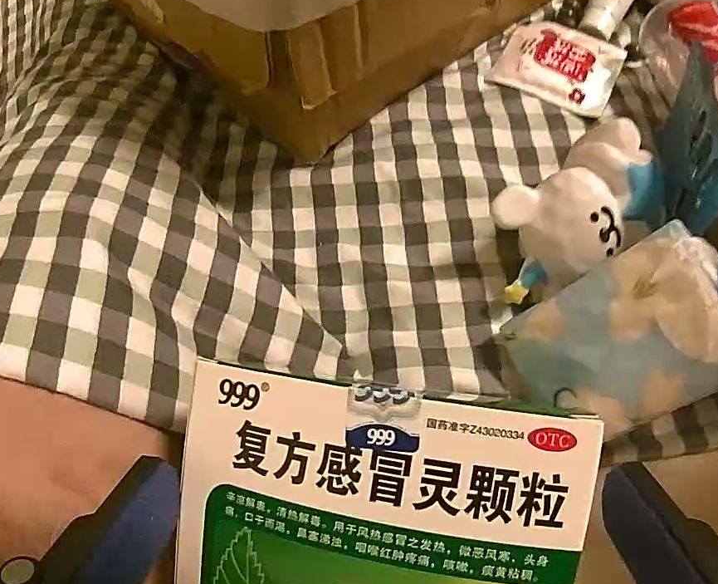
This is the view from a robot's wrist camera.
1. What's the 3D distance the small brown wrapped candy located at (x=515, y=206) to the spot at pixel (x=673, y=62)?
I don't see any small brown wrapped candy in this image.
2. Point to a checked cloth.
(x=122, y=215)
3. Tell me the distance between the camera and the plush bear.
Close to 0.160 m.
